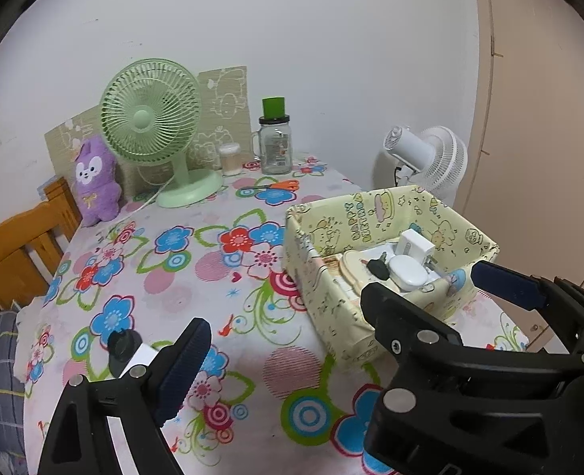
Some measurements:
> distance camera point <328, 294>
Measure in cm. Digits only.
18.1
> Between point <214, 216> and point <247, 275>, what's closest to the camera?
point <247, 275>
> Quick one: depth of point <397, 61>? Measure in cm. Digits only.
63.6
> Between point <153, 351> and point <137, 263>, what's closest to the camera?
point <153, 351>
